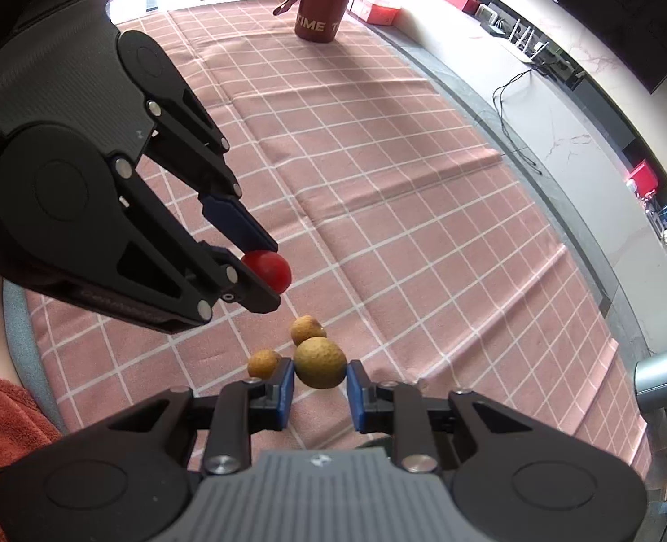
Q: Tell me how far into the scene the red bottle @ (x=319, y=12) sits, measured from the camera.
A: 15.8 inches, roughly.
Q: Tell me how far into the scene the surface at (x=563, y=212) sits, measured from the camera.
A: 46.7 inches, roughly.
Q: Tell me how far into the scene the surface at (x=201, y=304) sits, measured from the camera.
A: 4.0 inches, roughly.
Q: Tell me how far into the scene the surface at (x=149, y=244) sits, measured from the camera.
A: 3.4 inches, roughly.
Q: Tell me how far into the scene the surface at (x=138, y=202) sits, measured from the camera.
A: 3.4 inches, roughly.
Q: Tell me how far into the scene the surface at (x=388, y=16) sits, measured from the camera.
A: 57.2 inches, roughly.
